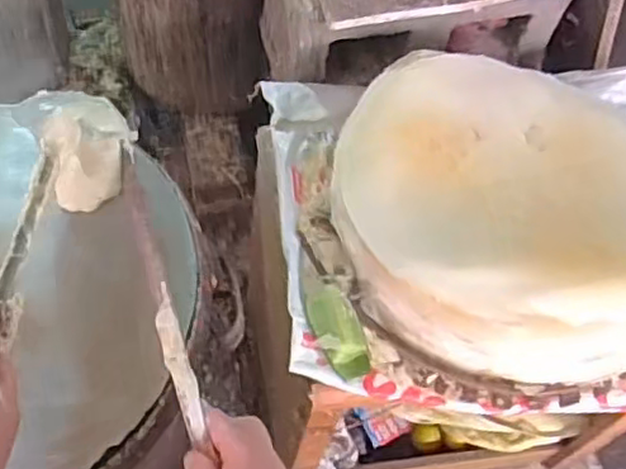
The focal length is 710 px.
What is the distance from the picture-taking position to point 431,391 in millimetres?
752

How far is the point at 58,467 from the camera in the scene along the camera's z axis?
0.492 meters

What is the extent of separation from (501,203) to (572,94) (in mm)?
219

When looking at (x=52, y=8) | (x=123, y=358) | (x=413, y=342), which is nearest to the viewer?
(x=123, y=358)

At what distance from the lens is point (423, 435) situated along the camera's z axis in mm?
1182

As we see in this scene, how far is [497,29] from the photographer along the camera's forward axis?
1056mm

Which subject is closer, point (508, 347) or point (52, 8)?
point (508, 347)

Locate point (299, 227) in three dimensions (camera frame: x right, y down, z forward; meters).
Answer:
(-0.017, -0.009, 0.832)

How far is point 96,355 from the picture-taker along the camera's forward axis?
530mm

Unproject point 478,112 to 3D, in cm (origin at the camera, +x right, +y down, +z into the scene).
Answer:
(18.9, -14.4, 84.7)

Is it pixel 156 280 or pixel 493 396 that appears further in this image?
pixel 493 396

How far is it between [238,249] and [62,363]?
79.5 cm

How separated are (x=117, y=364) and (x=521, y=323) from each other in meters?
0.379

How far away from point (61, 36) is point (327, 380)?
90.2 centimetres

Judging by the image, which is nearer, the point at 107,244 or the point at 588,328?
the point at 107,244

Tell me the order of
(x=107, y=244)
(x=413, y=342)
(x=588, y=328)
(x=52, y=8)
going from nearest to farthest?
1. (x=107, y=244)
2. (x=588, y=328)
3. (x=413, y=342)
4. (x=52, y=8)

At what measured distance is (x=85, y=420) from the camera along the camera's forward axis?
50.9cm

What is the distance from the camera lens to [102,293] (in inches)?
22.03

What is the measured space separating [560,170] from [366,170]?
21.5 cm

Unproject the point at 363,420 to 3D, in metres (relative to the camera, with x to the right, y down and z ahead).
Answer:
(0.071, 0.280, 1.130)

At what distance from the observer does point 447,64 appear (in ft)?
2.820

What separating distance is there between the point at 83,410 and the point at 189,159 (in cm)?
84.0

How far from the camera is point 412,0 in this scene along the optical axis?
2.919 feet
